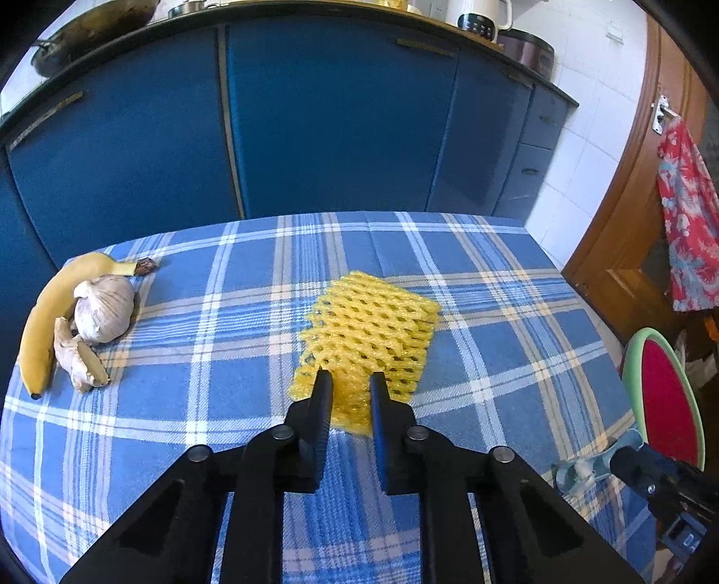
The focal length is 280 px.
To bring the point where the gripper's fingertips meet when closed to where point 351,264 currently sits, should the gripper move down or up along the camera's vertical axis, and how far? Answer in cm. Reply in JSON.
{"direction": "up", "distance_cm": 6.4}

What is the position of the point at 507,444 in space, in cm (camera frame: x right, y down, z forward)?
(8.2, 7.3, 11.8)

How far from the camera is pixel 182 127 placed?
0.280 metres

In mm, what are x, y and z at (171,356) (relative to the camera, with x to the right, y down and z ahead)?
(-110, 30, 140)

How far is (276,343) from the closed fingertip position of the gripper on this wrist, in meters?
0.050

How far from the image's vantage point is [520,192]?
0.906m

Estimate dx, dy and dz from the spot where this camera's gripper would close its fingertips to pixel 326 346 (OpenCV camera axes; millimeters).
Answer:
(-13, -15, 8)

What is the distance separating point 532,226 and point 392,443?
1.426 meters

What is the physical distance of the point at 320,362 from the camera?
0.435 feet

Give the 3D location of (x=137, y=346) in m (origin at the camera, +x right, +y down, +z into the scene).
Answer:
(-0.142, 0.026, 0.141)

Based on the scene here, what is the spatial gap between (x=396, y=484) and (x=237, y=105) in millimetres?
457

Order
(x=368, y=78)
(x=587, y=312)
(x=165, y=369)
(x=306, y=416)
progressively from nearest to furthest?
(x=306, y=416) < (x=165, y=369) < (x=587, y=312) < (x=368, y=78)

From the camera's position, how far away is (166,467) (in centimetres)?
9.9

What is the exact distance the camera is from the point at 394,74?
370mm

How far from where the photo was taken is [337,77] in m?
0.337

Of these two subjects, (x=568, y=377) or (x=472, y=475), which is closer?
(x=472, y=475)

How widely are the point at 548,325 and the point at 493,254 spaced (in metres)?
0.080

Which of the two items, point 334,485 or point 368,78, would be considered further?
point 368,78

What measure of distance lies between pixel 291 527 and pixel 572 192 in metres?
1.379

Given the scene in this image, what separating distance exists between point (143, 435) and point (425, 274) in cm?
21.0

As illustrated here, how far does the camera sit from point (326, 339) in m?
0.140

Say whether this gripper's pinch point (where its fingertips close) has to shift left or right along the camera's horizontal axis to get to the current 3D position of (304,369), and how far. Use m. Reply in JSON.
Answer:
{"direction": "left", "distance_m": 0.024}

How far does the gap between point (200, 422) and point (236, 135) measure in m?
0.401

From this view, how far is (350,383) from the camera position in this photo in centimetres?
12.7

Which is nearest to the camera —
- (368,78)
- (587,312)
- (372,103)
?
(587,312)

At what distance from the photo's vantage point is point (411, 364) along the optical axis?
0.135m

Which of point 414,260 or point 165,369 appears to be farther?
point 414,260
